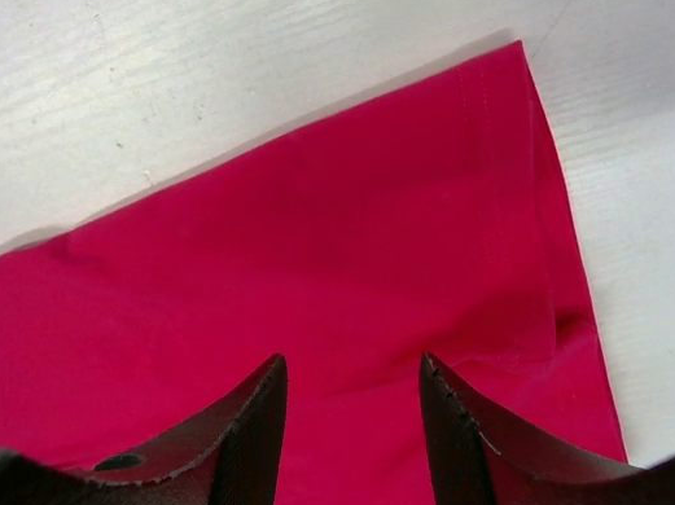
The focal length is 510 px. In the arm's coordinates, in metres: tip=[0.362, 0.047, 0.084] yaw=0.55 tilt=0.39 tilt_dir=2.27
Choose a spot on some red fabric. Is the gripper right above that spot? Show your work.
Red fabric: at (398, 228)
Spot straight below the gripper: (366, 251)
Offset right in the image ≈ 0.013 m
Offset up in the image ≈ 0.010 m
Image right, in the arm's axes = (cos(yaw), sin(yaw)) = (cos(0.55), sin(0.55)) = (0.853, 0.523)
Image up, in the arm's axes = (-sin(yaw), cos(yaw)) = (-0.523, 0.853)
Move = offset right × image right + offset up × image up = 0.013 × (0.853, 0.523) + 0.010 × (-0.523, 0.853) = (0.006, 0.015) m
Goal = tip + move = (0.362, 0.047) + (0.006, 0.015) = (0.368, 0.062) m
Length of the move = √(0.006² + 0.015²) = 0.016 m
Lined up (within 0.02 m)? 0.016 < 0.02, so yes
